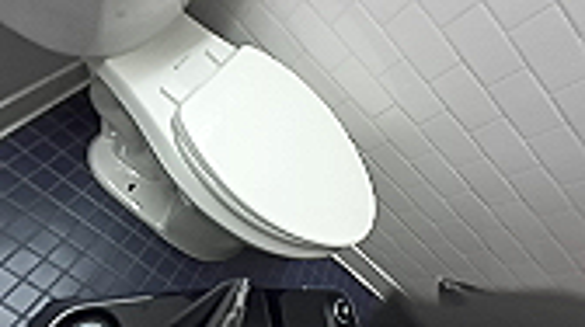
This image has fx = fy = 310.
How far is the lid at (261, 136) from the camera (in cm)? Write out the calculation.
Actual span ≈ 41.0 cm
Endpoints: (209, 84), (359, 234)
Apparent span = √((359 - 209)² + (234 - 84)²) = 212 px
Distance from the camera = focal length × actual span / apparent span = 310 × 41.0 / 212 = 60.0 cm
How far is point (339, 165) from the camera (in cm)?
67.2
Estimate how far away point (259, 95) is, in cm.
62.6
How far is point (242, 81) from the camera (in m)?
0.61
